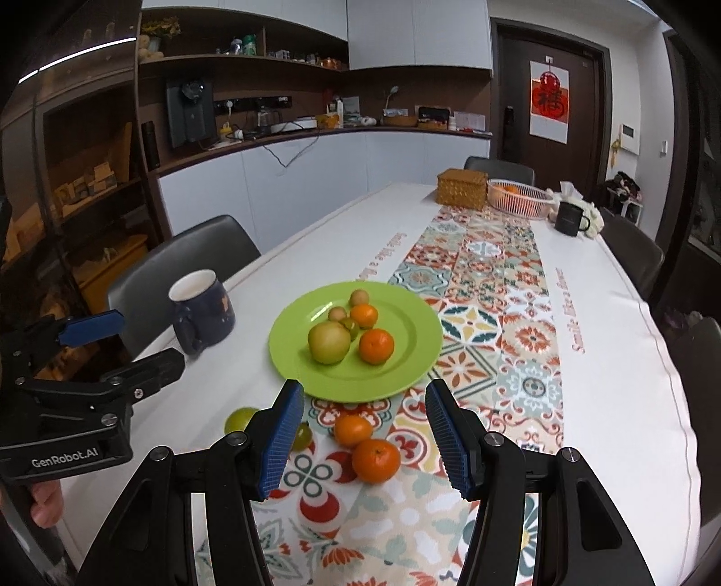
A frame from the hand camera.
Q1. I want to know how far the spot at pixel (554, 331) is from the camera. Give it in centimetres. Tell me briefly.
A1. Estimated at 35.5 cm.

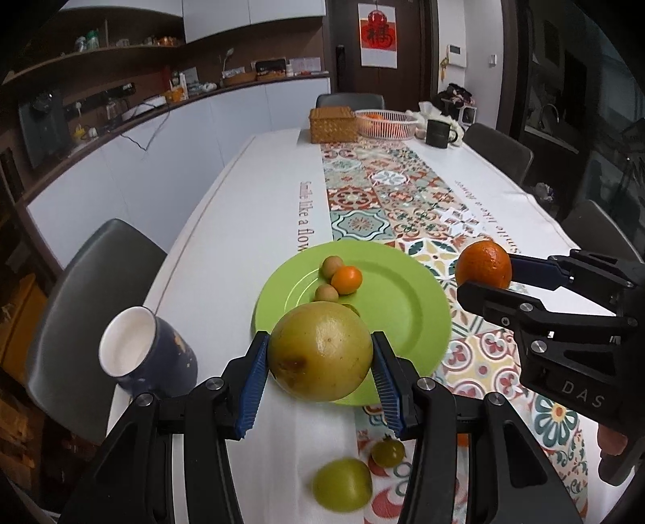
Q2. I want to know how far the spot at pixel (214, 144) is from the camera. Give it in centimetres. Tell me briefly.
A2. Estimated at 154.3 cm.

